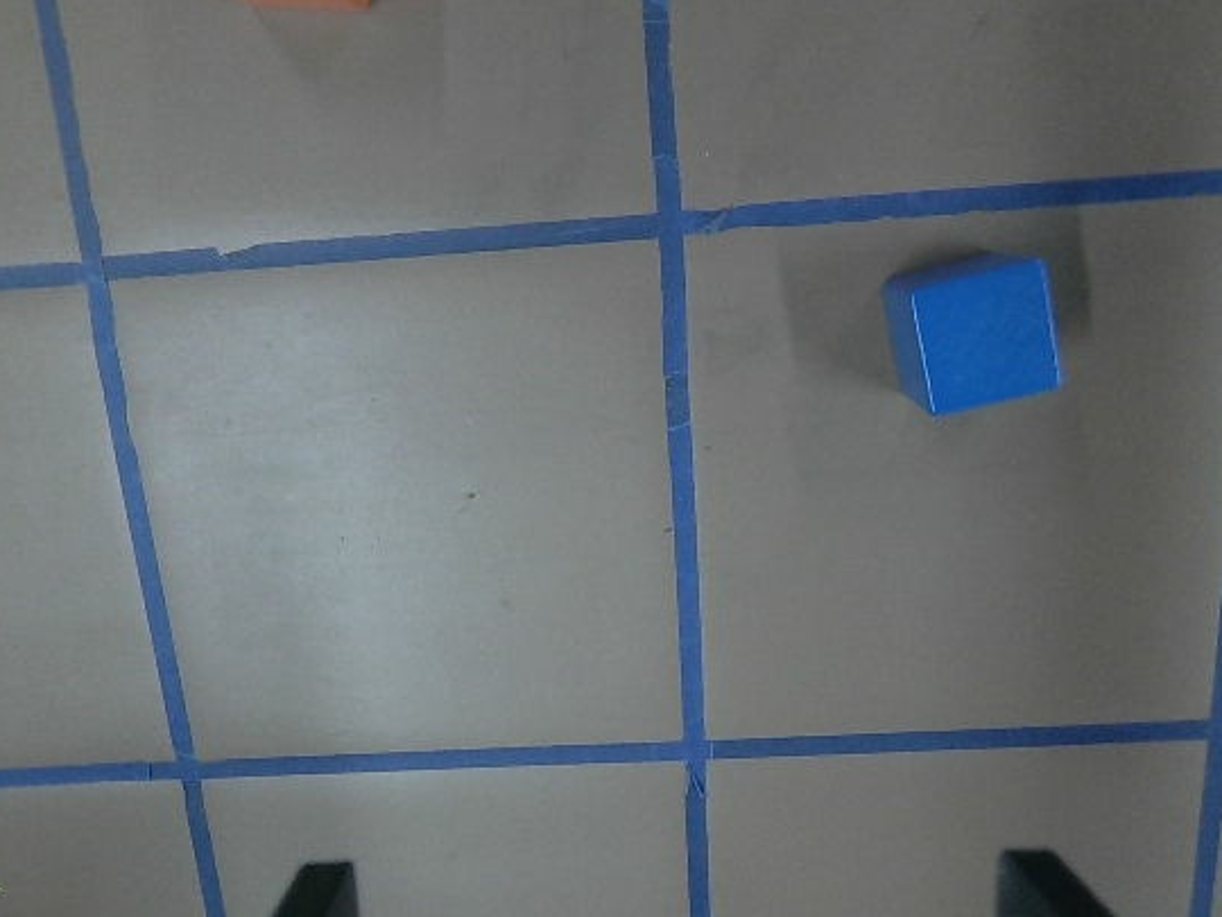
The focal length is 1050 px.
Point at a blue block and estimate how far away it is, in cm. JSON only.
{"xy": [974, 324], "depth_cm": 38.5}
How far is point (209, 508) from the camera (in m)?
0.475
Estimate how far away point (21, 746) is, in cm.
51.2
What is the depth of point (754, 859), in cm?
51.0
